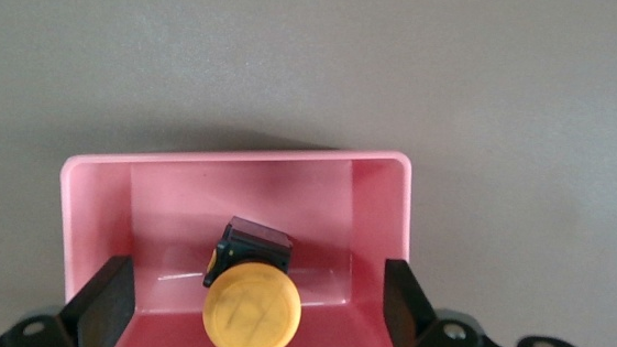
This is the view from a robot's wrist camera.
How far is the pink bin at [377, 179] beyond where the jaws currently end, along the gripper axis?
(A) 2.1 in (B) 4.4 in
A

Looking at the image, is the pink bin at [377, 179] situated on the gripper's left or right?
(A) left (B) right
B

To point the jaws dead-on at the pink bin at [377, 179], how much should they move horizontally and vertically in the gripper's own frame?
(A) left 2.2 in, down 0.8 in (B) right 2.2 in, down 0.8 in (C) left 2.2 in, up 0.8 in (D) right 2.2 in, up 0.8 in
D

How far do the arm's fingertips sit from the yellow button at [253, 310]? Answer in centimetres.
1.8 cm.

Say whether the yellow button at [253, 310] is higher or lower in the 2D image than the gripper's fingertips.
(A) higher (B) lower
B

